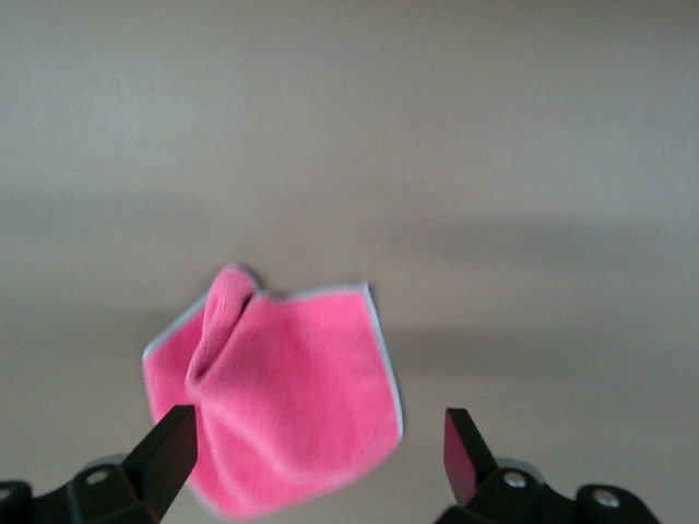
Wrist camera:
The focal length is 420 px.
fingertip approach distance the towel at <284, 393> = 4.2 inches
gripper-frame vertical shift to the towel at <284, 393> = down 1.5 inches
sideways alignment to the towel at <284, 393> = left 1.3 inches
